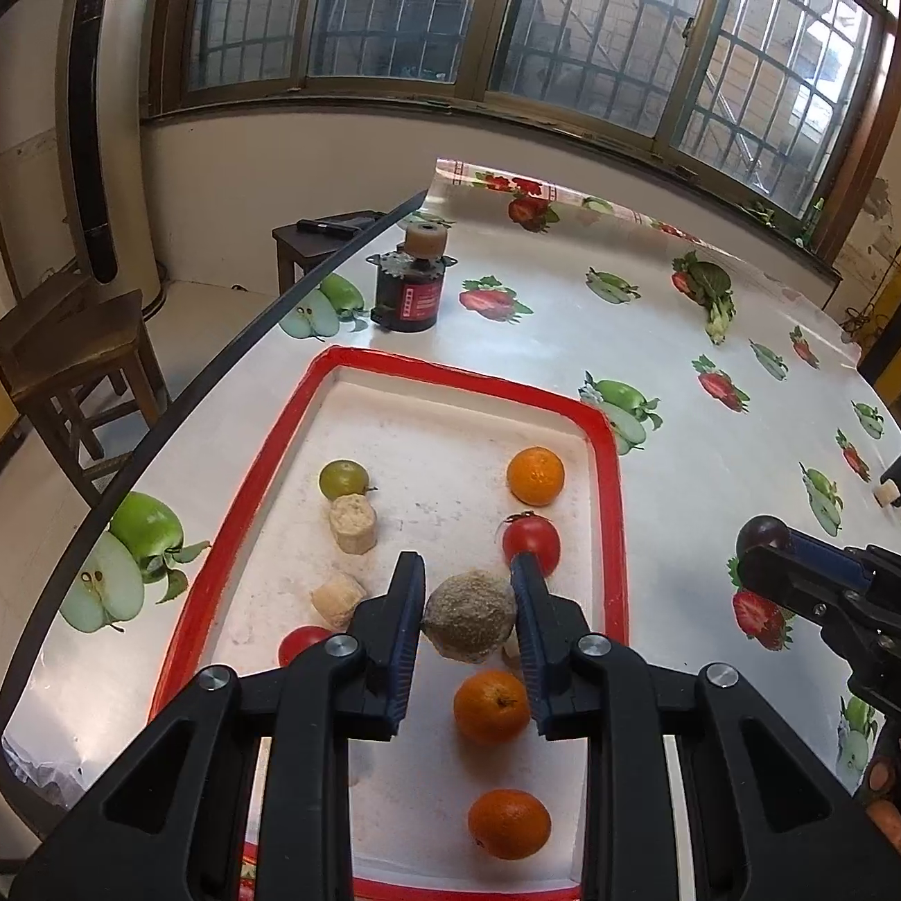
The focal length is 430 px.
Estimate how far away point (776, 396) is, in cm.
43.8
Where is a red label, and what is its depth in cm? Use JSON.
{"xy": [419, 299], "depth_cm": 33.7}
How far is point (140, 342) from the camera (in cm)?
85.0
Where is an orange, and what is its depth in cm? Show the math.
Pixel: (535, 473)
Edges: (515, 455), (556, 496)
Span in pixels = √((556 - 515)² + (496 - 455)²) = 58 px
Physical span ≈ 3.5 cm
Depth = focal length · physical span / span in pixels = 430 · 3.5 / 58 = 25.9 cm
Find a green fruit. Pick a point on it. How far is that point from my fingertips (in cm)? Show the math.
Where the fingertips would meet: at (464, 566), depth ≈ 13.1 cm
Green fruit: at (342, 477), depth ≈ 22.5 cm
Forward = object depth - fingertip depth = 22.5 - 13.1 = 9.4 cm
Right of the fingertips ≈ -6.6 cm
Down from the fingertips ≈ -2.3 cm
Total distance = √(forward² + right² + down²) = √(9.4² + (-6.6)² + (-2.3)²) = 11.7 cm
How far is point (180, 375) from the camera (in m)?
1.277
